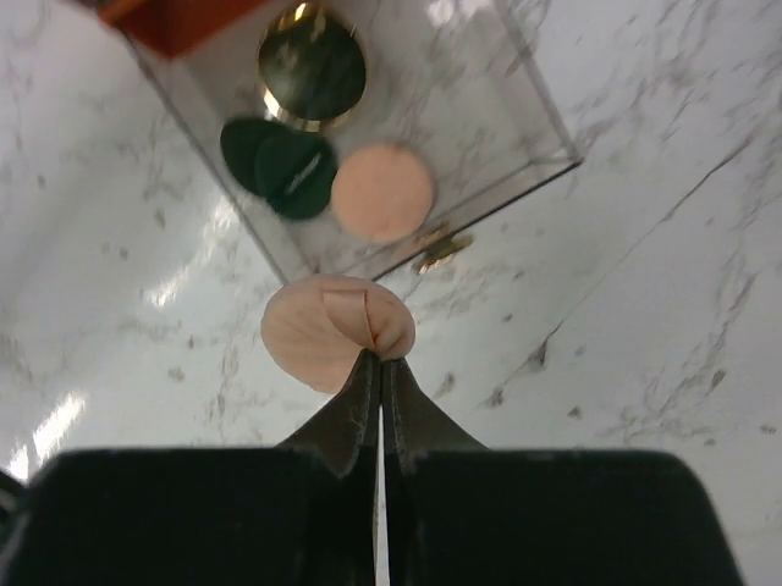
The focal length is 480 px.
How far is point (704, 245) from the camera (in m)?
0.307
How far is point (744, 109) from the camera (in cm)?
28.9
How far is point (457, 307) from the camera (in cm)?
31.3
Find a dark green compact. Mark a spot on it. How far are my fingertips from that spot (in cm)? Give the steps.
Where the fingertips would meet: at (382, 361), depth ≈ 14.9 cm
Dark green compact: at (310, 51), depth ≈ 23.0 cm
Forward = object depth - fingertip depth = 23.0 - 14.9 = 8.1 cm
Right of the fingertips ≈ -3.6 cm
Down from the fingertips ≈ -13.8 cm
Distance = √(forward² + right² + down²) = √(8.1² + (-3.6)² + (-13.8)²) = 16.4 cm
